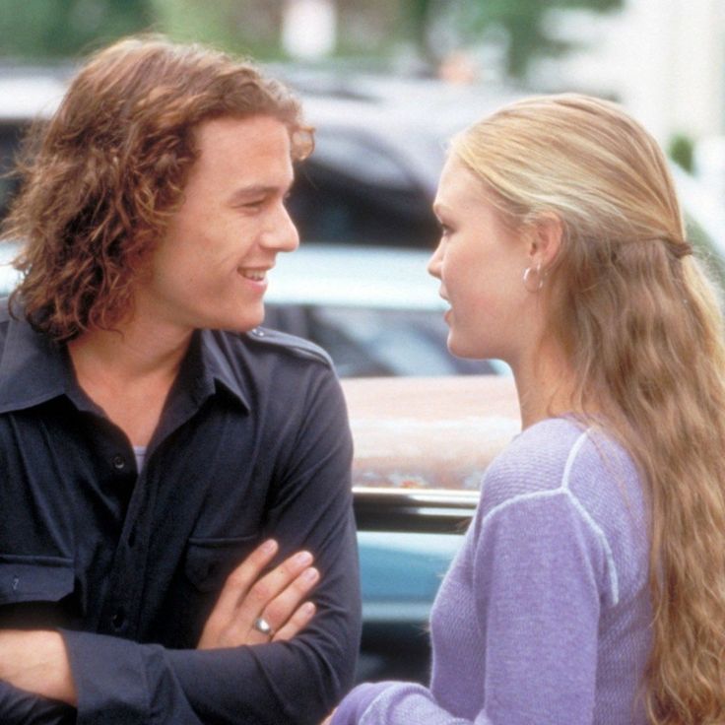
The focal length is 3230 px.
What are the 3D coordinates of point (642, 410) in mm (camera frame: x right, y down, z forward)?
(330, 56, 3795)

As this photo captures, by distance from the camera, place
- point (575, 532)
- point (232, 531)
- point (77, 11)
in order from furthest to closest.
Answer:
1. point (77, 11)
2. point (232, 531)
3. point (575, 532)

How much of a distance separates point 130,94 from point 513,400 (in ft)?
5.27

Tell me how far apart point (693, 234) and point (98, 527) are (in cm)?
425

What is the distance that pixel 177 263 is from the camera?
4.79 m

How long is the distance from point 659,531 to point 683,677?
0.18 meters

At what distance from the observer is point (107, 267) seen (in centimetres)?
480

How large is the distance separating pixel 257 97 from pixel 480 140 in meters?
0.85

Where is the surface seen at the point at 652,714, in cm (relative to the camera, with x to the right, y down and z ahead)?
(33, 40, 369)

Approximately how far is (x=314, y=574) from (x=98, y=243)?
615 mm

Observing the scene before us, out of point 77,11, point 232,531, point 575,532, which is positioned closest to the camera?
point 575,532

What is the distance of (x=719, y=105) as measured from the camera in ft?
224

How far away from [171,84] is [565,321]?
1050 millimetres

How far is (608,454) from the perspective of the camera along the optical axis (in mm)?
3635

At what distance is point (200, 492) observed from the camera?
15.3 ft

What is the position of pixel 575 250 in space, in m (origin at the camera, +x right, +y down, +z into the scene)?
(0.25, -0.13, 3.83)

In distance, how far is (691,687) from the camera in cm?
369

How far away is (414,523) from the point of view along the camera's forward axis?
4984mm

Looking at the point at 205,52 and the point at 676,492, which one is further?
the point at 205,52

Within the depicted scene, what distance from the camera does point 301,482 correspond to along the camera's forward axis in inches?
186

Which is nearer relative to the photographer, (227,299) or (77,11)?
(227,299)

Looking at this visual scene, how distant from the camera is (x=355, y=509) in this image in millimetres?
5055

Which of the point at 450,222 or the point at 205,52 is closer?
the point at 450,222
